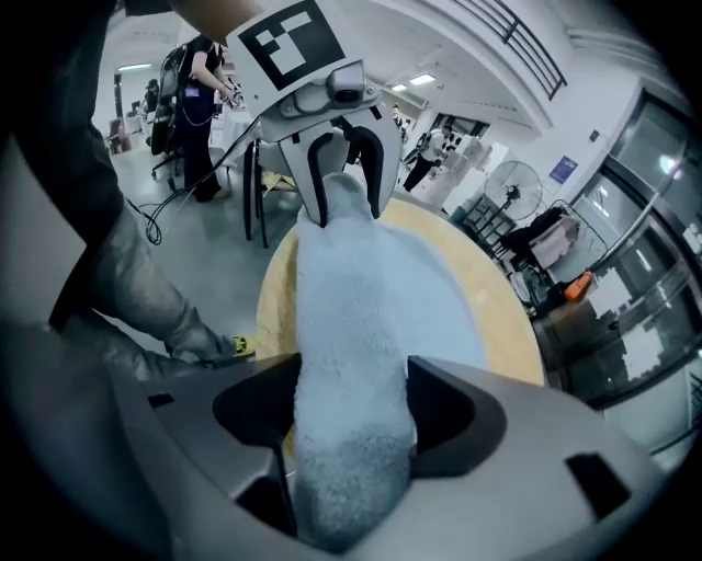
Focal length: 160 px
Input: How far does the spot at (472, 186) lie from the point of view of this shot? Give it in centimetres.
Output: Looks like 238.8 cm.
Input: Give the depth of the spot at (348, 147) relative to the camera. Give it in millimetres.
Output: 648 mm or so.
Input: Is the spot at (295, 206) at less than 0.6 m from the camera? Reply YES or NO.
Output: NO
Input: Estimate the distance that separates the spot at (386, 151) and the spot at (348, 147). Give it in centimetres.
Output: ~71.9 cm
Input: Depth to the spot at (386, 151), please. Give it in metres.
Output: About 0.124 m.
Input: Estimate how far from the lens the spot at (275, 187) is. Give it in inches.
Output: Maybe 30.3 in.
